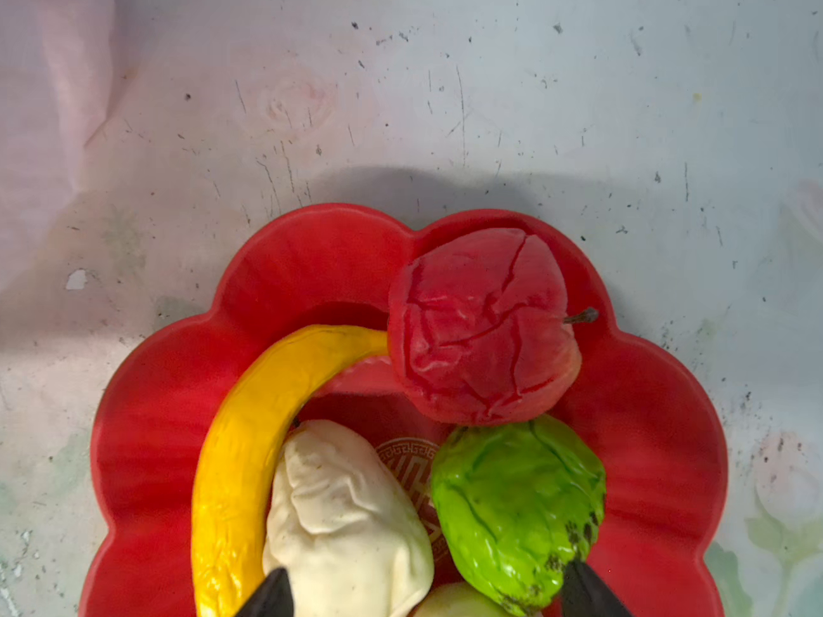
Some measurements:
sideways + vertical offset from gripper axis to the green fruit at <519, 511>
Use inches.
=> To line the gripper up with the green fruit at <519, 511> in its own frame, it should move 1.4 in right and 1.2 in down.
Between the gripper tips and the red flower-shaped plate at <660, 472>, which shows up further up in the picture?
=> In the picture, the red flower-shaped plate at <660, 472> appears further up.
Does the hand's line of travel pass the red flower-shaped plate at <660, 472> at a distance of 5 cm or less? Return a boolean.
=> false
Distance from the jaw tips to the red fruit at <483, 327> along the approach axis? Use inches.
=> 2.5 in in the pointing direction.
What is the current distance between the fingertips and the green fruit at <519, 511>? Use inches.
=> Looks like 2.6 in.
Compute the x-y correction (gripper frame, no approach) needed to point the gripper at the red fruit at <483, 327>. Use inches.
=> The sideways and vertical offset from the gripper's axis to the red fruit at <483, 327> is 0.8 in right and 1.2 in up.
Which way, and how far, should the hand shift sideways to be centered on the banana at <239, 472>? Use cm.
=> Roughly 6.8 cm left.
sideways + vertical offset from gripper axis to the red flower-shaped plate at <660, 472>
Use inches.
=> Move the gripper 4.0 in right and 1.6 in down.
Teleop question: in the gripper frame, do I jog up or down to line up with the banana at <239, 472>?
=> For pointing at the banana at <239, 472>, the required vertical shift in the gripper's own frame is down.
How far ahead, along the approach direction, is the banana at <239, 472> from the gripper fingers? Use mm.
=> Looks like 63 mm.
